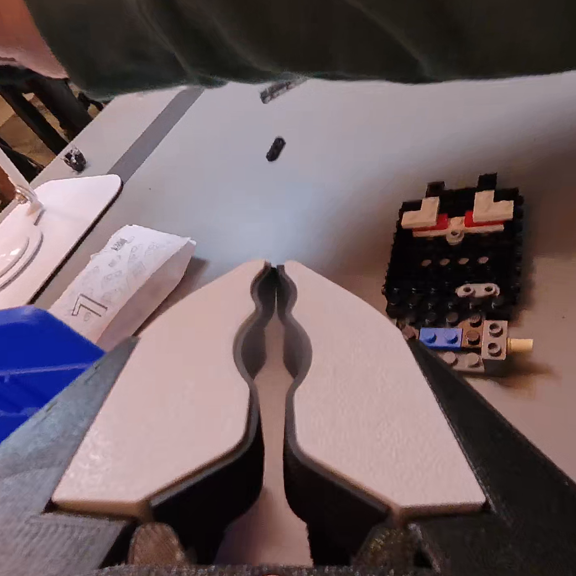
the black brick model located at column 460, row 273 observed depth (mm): 197
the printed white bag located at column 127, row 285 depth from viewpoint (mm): 289
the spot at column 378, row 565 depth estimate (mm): 55
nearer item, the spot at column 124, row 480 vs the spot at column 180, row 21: spot at column 124, row 480
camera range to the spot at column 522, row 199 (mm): 202
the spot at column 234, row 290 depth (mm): 109
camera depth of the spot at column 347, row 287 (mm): 223
